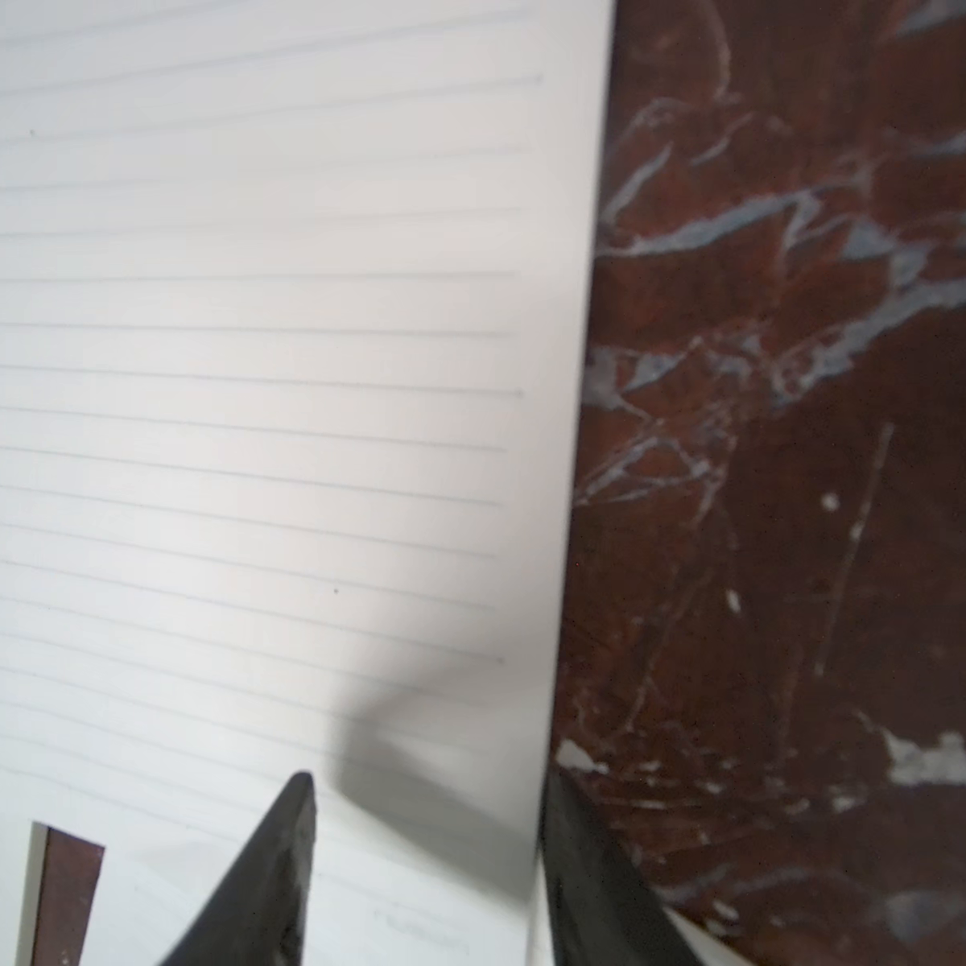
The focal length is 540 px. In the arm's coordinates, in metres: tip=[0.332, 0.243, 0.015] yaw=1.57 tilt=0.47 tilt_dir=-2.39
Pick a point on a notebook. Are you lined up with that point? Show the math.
Notebook: pixel (130, 286)
Spot straight below the gripper: (440, 775)
Error right in the picture: about -0.057 m
Error up in the picture: about 0.083 m
Picture right, in the arm's axes = (cos(yaw), sin(yaw)) = (cos(1.57), sin(1.57)) = (0.001, 1.000)
Picture up, in the arm's axes = (-sin(yaw), cos(yaw)) = (-1.000, 0.001)
Move = error right * picture right + error up * picture up = -0.057 * (0.001, 1.000) + 0.083 * (-1.000, 0.001) = (-0.083, -0.057) m
Target = tip + move = (0.332, 0.243) + (-0.083, -0.057) = (0.249, 0.186) m
Distance to move = sqrt((-0.083)^2 + (-0.057)^2) = 0.101 m
Lined up (within 0.02 m)? 0.101 >= 0.02, so no
